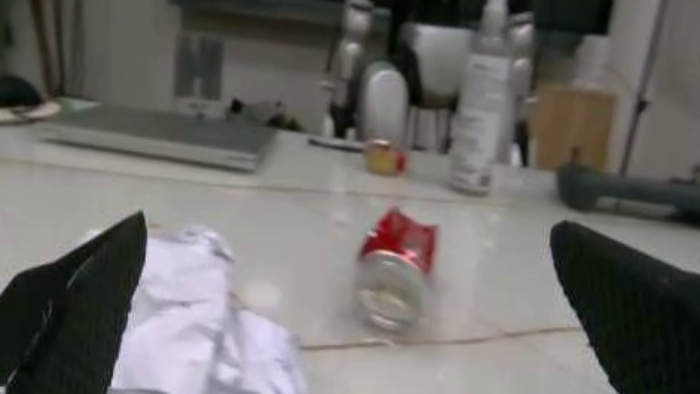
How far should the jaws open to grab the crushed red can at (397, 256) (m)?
To grasp the crushed red can at (397, 256), the gripper must open about 0.044 m.

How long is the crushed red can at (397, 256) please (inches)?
Along its longest axis, the crushed red can at (397, 256) measures 3.4 in.

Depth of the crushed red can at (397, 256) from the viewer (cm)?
The crushed red can at (397, 256) sits 31.4 cm from the camera.

